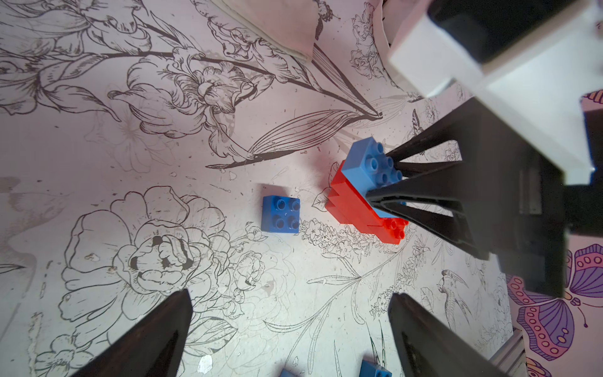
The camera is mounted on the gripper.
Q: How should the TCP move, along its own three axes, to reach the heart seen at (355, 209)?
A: 64 mm right, 29 mm down, 118 mm forward
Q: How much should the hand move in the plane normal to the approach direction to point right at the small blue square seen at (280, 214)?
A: 11 mm left, 22 mm down
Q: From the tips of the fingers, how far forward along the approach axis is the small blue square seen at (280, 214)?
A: around 100 mm
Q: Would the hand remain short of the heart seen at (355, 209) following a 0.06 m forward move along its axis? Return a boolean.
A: true
